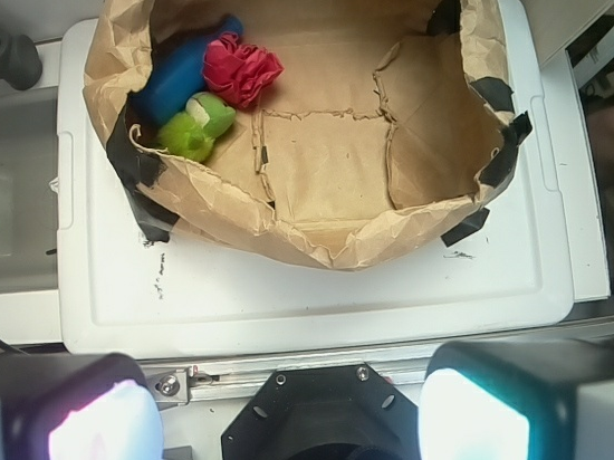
Input: Can you tell how far the spot at pixel <253, 344> is from the camera? (in cm) Digits only.
Output: 27.8
Input: What's the camera depth reading for the red paper ball? (in cm) Digits only.
Output: 26.7
Input: From where this photo was taken, how far away is the spot at pixel <556, 87>? (in cm) Digits only.
Output: 31.9
